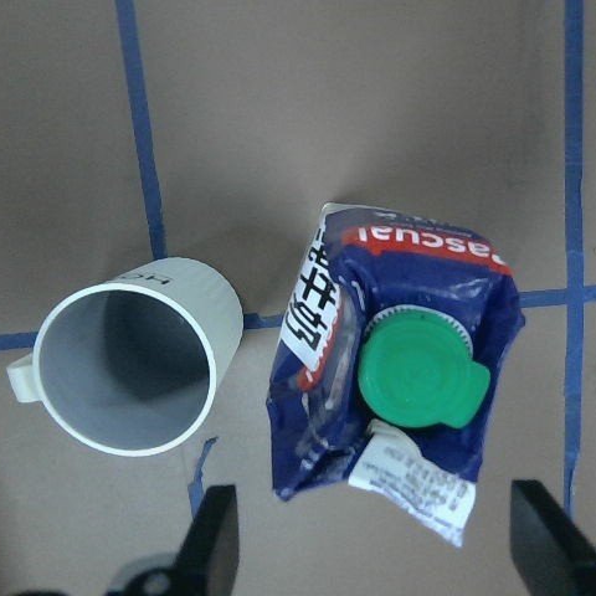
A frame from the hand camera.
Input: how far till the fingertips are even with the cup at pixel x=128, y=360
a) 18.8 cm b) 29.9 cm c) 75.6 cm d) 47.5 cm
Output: a
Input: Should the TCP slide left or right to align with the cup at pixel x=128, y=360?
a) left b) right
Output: a
